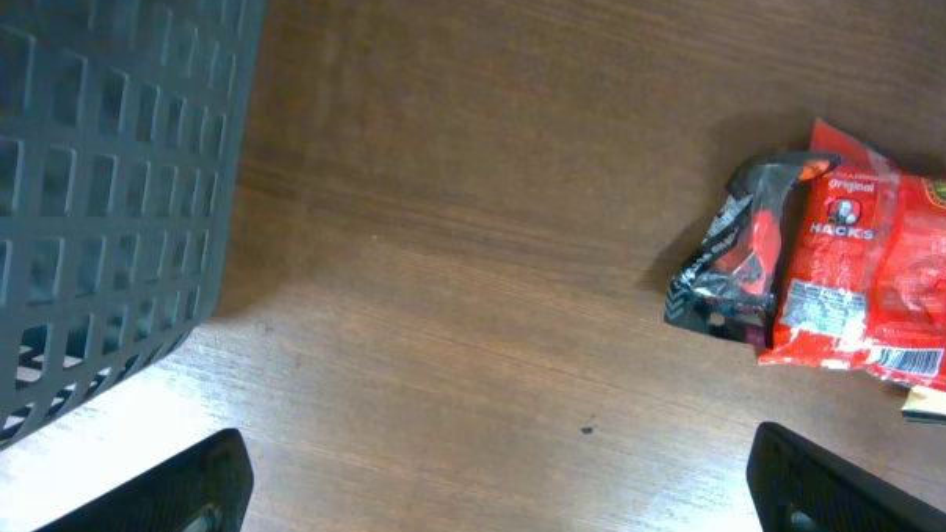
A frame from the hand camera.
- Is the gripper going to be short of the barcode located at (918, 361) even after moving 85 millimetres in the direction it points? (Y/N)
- Y.
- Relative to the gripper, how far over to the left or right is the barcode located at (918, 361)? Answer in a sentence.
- The left/right displacement of the barcode located at (918, 361) relative to the tool tip is 0.265 metres right.
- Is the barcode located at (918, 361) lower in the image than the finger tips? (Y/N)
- N.
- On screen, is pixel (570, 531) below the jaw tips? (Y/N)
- Y.
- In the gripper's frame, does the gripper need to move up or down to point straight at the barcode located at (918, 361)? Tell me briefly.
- It's down.
